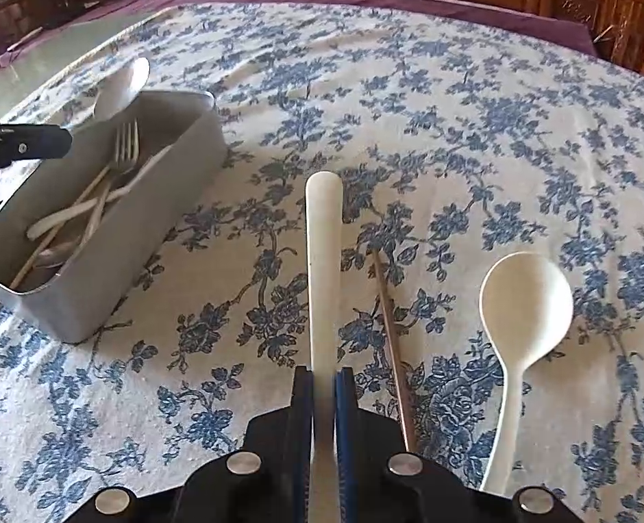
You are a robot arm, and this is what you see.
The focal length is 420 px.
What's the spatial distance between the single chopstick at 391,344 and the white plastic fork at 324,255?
About 10.1 centimetres
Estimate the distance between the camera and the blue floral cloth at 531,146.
About 33.3 centimetres
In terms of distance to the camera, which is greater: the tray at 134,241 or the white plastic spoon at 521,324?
The tray
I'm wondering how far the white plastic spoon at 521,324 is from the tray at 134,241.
About 23.6 centimetres
